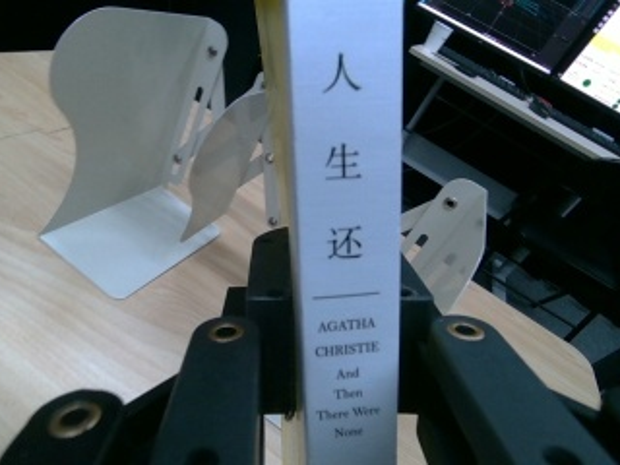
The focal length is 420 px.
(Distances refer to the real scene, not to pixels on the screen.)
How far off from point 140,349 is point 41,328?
0.208 feet

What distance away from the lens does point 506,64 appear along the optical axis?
1.981 m

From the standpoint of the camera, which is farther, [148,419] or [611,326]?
[611,326]

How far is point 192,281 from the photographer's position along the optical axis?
0.348m

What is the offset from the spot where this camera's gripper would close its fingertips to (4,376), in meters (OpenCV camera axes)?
(-0.177, 0.076, 0.117)

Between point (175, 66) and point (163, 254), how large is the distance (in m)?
0.155

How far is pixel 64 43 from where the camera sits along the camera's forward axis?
0.779 feet

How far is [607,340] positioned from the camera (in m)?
2.148

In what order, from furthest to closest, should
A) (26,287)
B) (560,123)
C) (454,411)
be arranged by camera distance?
1. (560,123)
2. (26,287)
3. (454,411)

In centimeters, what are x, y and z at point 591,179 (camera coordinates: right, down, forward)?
(94.7, -17.9, 146.5)

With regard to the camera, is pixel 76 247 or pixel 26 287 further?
pixel 76 247

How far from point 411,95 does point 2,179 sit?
2002mm

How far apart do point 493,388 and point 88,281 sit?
308mm

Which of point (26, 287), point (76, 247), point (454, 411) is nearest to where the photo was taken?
point (454, 411)

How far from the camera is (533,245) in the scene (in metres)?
1.575

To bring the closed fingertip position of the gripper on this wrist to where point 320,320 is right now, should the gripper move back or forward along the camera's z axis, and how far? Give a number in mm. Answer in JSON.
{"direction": "back", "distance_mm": 46}

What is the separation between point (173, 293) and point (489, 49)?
209.2cm

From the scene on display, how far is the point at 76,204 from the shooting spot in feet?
1.076

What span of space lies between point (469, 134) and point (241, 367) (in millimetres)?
2238

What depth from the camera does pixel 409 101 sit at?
82.67 inches

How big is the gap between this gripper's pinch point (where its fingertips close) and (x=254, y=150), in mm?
262

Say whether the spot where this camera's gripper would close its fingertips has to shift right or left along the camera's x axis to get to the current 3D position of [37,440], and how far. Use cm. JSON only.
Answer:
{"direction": "left", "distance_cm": 3.6}

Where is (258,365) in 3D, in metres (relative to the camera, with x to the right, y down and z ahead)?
(-0.008, 0.020, 0.064)

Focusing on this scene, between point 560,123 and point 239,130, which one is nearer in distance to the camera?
point 239,130

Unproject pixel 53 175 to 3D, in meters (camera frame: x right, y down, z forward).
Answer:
(-0.233, -0.052, 0.367)

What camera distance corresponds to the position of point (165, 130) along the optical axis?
14.75 inches

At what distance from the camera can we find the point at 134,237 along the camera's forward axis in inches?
13.97
